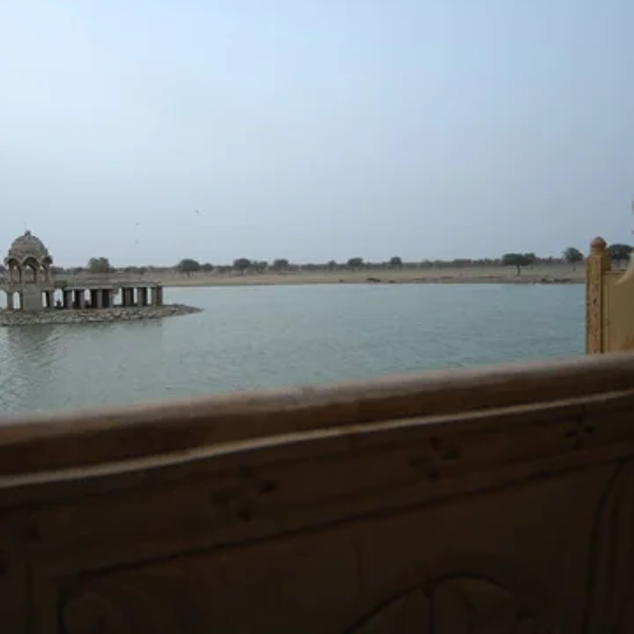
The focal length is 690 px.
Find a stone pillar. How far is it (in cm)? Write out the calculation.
Pixel: (596, 294)
Edges: (594, 353), (599, 238)
Size in pixels = √((599 - 594)² + (353 - 238)²) = 115 px
Physical size ≈ 54.2 cm
Distance = focal length · physical size / size in pixels = 690 · 54.2 / 115 = 325.2 cm
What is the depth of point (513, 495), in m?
0.98
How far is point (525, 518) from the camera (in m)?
0.99
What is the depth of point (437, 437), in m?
0.95
